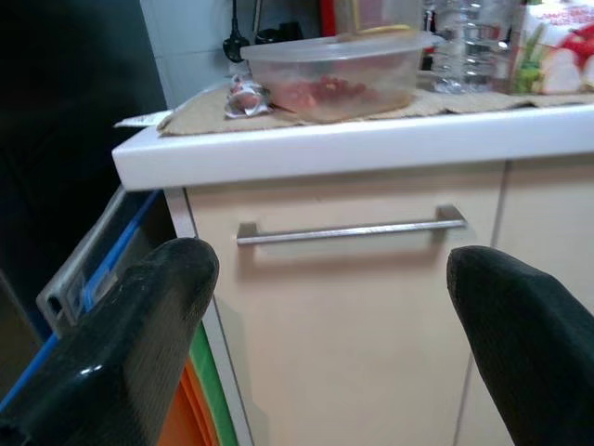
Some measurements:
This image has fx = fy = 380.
Input: For my depth test, please say which of the point at (279, 344) and the point at (459, 20) is the farther object.
A: the point at (459, 20)
B: the point at (279, 344)
Output: B
Input: What distance separates the point at (335, 388) from the camera?
A: 0.817 m
B: 0.257 m
C: 0.458 m
Output: C
Input: Check which of the point at (543, 281) and the point at (13, 147) is farther from the camera.
A: the point at (543, 281)
B: the point at (13, 147)
Output: B
Input: depth check: the point at (260, 177) beyond the point at (71, 319)?
A: Yes
B: No
Output: A
Input: What is the direct line distance between the point at (543, 281) and the point at (71, 319)?
A: 0.089 m
B: 0.132 m
C: 0.290 m
D: 0.196 m
Output: C
